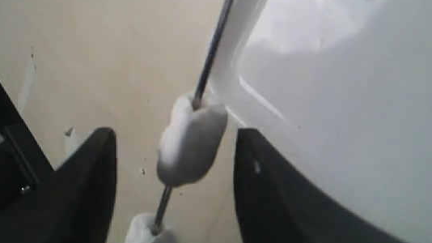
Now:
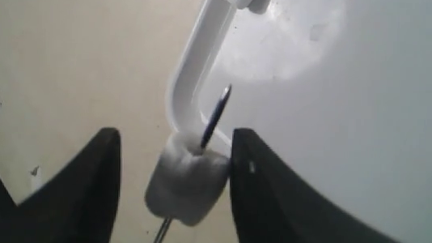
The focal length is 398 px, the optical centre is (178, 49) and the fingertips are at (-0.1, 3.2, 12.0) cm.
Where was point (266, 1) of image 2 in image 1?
out of view
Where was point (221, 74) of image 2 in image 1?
[262, 36]
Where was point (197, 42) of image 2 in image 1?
[239, 4]
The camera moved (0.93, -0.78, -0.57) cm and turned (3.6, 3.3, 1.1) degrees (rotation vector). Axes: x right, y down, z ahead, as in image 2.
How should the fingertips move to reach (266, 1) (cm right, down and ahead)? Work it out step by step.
In image 1: out of view, so can't triangulate
Estimated depth ≈ 21.1 cm
Right of the camera = (x − centre x) × depth / focal length = (266 − 178) × 21.1 / 398 = 4.7 cm
Down from the camera = (y − centre y) × depth / focal length = (1 − 49) × 21.1 / 398 = -2.5 cm
From the fingertips = (right, down, depth) − fingertips = (4.7, -2.5, 21.1) − (-0.1, 3.2, 12.0) = (4.8, -5.7, 9.1) cm
If I closed now, would that point be between the fingertips? no
